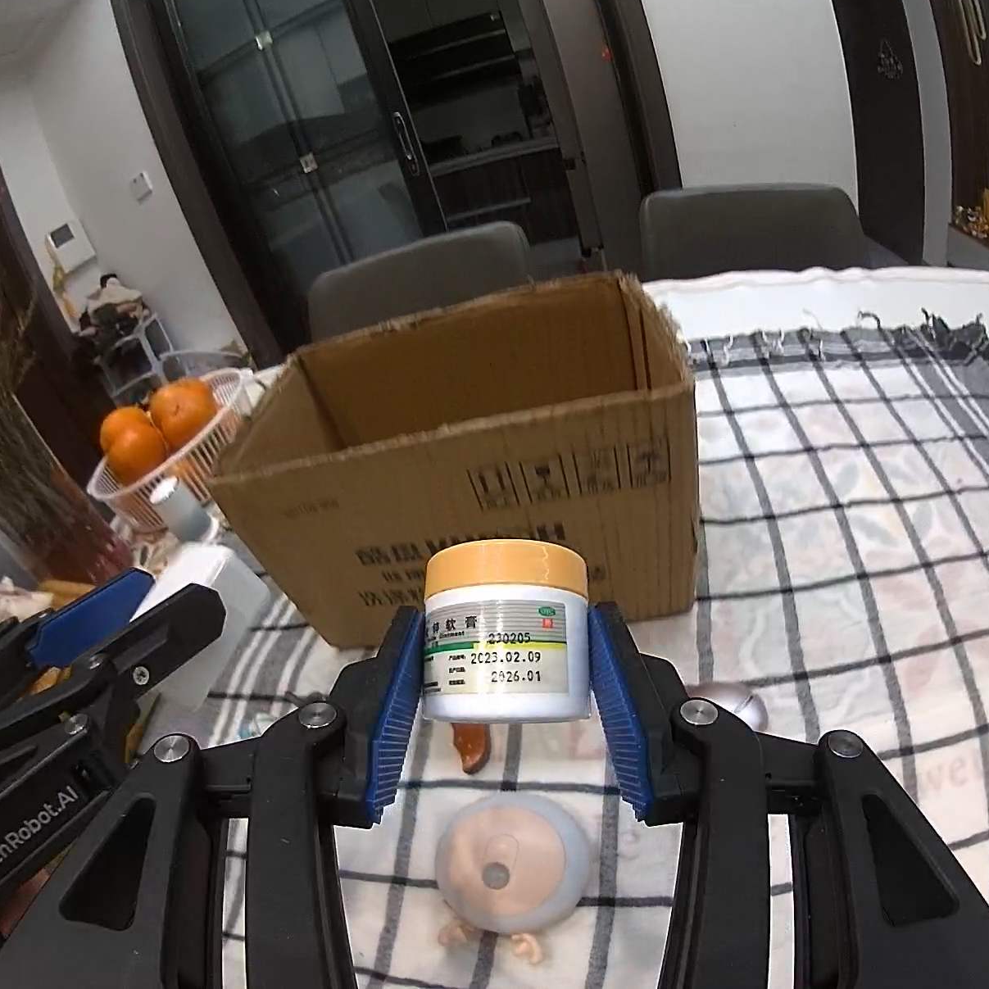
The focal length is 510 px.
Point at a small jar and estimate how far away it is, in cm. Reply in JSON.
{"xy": [507, 602], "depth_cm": 10.2}
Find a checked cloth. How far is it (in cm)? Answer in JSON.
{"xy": [913, 573], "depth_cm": 23.4}
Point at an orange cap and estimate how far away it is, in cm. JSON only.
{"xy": [503, 561], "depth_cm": 10.6}
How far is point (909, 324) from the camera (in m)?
0.42
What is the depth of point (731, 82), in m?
0.93
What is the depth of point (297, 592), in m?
0.27
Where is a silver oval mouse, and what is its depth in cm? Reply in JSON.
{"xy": [726, 691], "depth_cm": 20.9}
